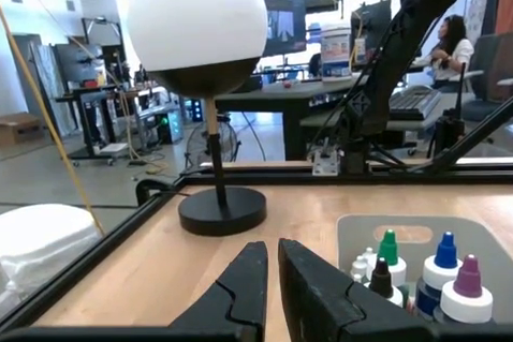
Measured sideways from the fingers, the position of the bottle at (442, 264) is 5.5 inches right.
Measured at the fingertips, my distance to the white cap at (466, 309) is 7.2 inches.
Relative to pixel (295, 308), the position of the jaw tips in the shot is higher.
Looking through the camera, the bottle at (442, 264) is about 9.9 inches away.
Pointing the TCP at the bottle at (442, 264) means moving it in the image down.
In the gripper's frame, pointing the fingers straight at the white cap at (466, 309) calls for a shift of 5.3 inches right and 3.6 inches down.
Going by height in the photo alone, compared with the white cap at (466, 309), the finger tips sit higher.
